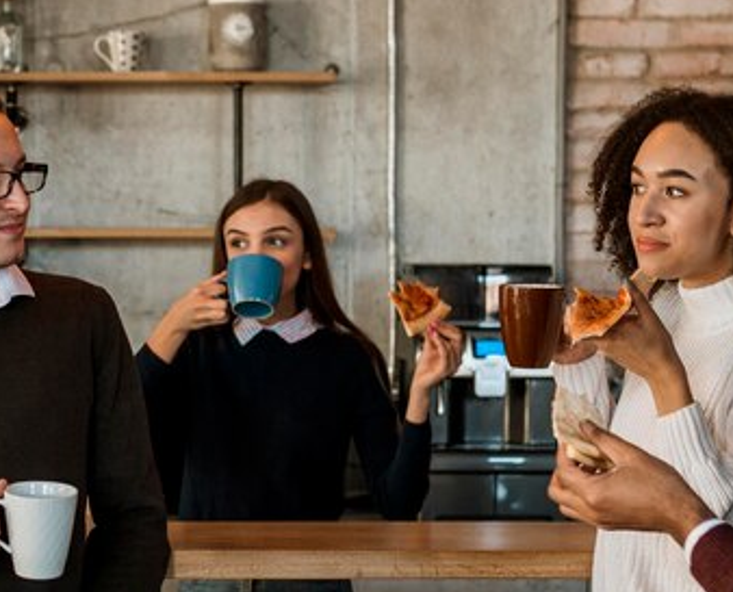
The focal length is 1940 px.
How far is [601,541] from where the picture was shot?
2163 millimetres

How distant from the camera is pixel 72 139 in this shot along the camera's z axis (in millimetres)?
5905

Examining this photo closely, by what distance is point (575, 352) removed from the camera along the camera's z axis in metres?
2.23

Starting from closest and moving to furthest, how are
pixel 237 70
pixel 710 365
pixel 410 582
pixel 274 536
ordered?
pixel 710 365 < pixel 274 536 < pixel 410 582 < pixel 237 70

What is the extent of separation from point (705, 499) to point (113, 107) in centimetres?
420

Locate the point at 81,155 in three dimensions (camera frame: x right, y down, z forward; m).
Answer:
(-0.87, -0.43, 5.91)

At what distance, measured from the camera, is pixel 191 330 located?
134 inches

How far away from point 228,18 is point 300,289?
7.31 feet

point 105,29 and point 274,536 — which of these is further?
point 105,29

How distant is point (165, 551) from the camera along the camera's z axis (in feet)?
7.63

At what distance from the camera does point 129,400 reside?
2.31 meters

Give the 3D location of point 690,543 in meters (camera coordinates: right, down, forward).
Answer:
(0.28, 0.21, 1.67)

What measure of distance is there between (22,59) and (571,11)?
1.66 m

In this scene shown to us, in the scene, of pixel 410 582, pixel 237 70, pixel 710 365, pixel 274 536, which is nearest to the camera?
pixel 710 365

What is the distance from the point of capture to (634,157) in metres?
2.34

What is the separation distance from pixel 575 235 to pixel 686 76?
0.59 m

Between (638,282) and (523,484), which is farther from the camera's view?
(523,484)

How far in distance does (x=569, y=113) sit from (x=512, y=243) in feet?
1.43

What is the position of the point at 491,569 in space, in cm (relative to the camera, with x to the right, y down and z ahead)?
(18, 40, 286)

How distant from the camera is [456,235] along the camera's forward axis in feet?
19.4

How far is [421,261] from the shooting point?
19.5 feet

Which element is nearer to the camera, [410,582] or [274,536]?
[274,536]

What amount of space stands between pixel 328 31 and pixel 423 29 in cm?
29
